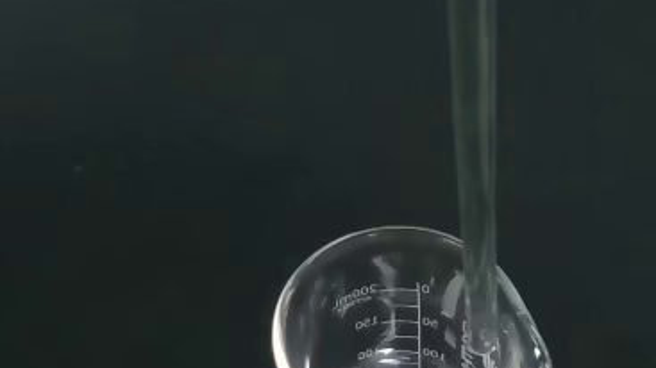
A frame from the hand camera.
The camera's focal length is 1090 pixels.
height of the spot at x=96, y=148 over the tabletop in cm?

0.0 cm

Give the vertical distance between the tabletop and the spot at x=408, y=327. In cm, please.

5.3 cm

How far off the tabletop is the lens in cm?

34.3 cm

